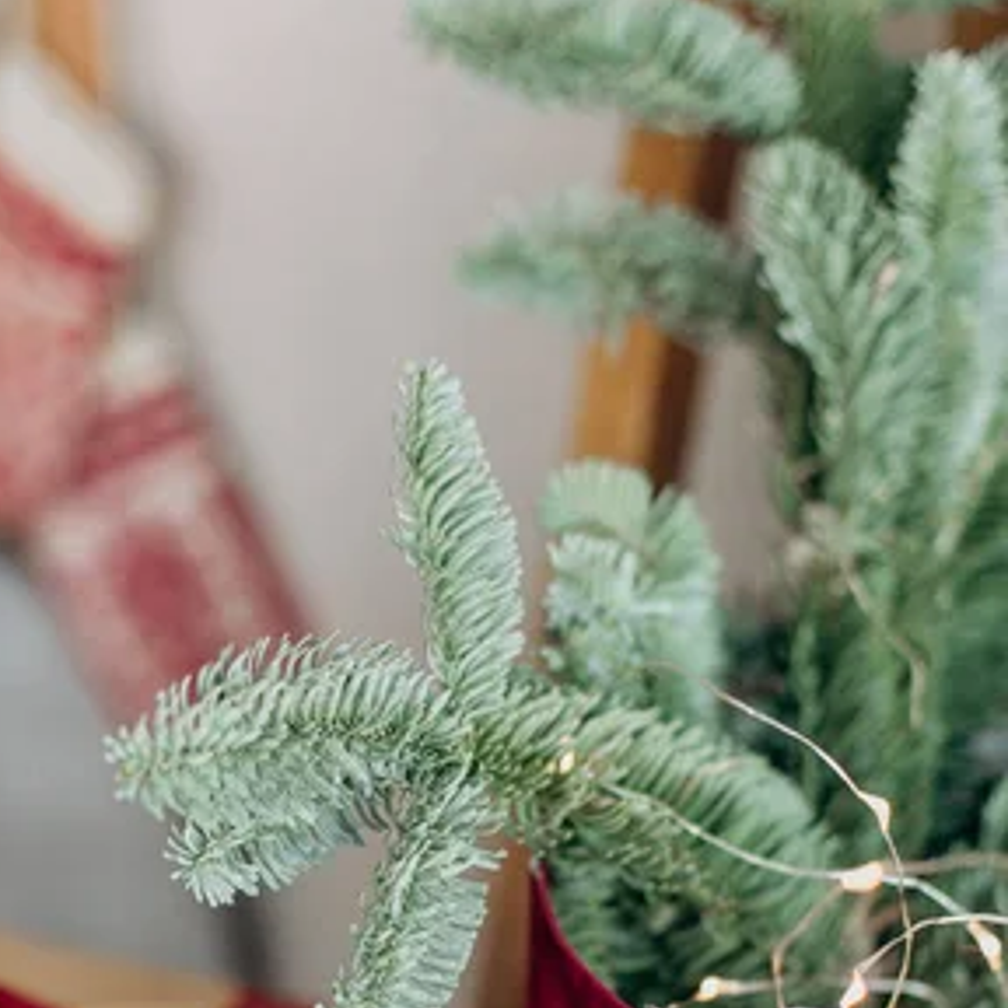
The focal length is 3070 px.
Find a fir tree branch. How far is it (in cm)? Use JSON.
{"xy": [848, 323], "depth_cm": 74.5}
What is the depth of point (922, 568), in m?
0.786
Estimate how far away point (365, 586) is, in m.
1.180
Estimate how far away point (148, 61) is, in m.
1.166
